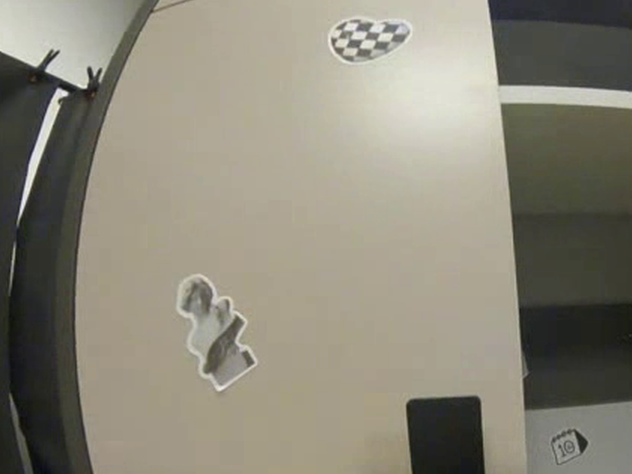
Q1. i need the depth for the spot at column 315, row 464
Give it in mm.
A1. Around 189 mm.

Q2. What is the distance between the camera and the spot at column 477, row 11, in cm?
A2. Around 24.9 cm.

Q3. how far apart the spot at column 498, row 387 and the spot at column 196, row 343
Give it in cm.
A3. Around 14.0 cm.

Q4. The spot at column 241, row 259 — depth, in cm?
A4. Around 22.7 cm.

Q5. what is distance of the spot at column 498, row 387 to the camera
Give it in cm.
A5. Around 17.5 cm.

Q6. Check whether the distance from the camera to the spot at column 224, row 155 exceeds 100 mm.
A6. Yes.

